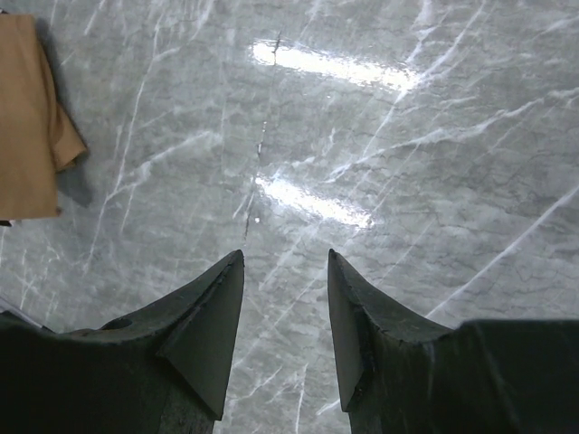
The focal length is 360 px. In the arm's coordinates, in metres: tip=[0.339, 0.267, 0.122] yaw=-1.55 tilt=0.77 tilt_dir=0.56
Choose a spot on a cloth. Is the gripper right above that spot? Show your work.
Cloth: pixel (41, 144)
Spot straight below the gripper: (360, 209)
Offset right in the image ≈ -0.292 m
Offset up in the image ≈ 0.041 m
Image right, in the arm's axes = (cos(yaw), sin(yaw)) = (cos(-1.55), sin(-1.55)) = (0.021, -1.000)
Image up, in the arm's axes = (-sin(yaw), cos(yaw)) = (1.000, 0.021)
Move = offset right * image right + offset up * image up = -0.292 * (0.021, -1.000) + 0.041 * (1.000, 0.021) = (0.035, 0.293) m
New position = tip + move = (0.339, 0.267) + (0.035, 0.293) = (0.374, 0.560) m
Length of the move = sqrt(0.035^2 + 0.293^2) = 0.295 m
Lined up (within 0.02 m)? 0.295 >= 0.02, so no
